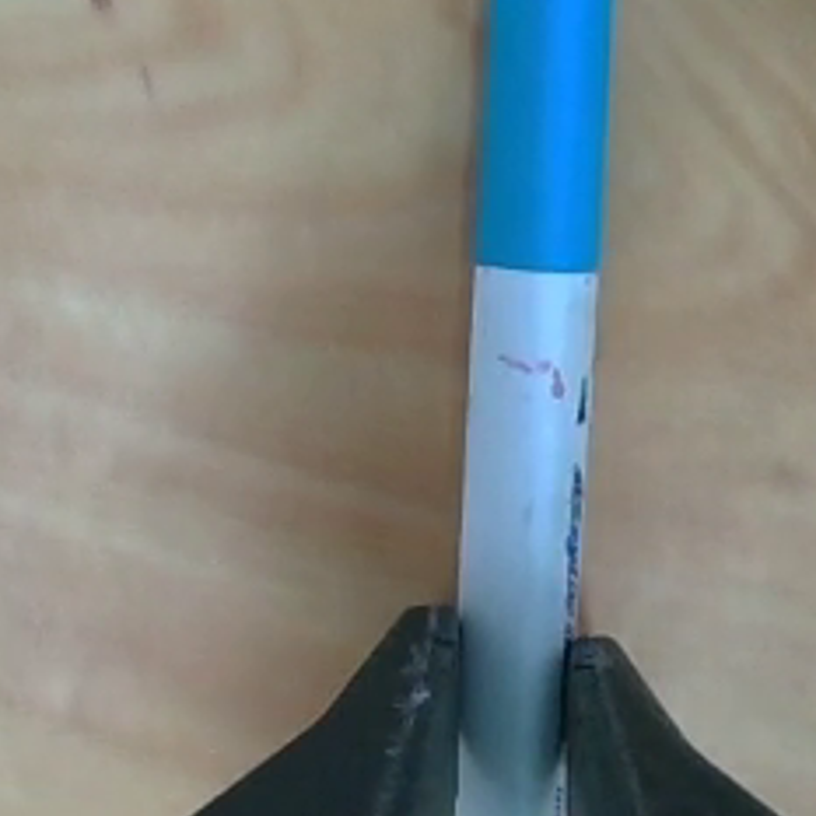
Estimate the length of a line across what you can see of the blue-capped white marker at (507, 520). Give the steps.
Actual size ≈ 1.2 cm
Opposite edges: (464, 518), (583, 524)
Size in the image = √((583 − 464)² + (524 − 518)²) = 119 px
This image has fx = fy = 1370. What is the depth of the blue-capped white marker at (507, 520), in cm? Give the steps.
Distance = focal length × actual size ÷ size in the image = 1370 × 1.2 ÷ 119 = 13.8 cm
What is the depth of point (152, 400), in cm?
14.3
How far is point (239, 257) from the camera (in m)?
0.141
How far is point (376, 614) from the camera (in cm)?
15.1
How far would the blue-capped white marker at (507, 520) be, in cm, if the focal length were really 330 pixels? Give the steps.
Distance = focal length × actual size ÷ size in the image = 330 × 1.2 ÷ 119 = 3.3 cm
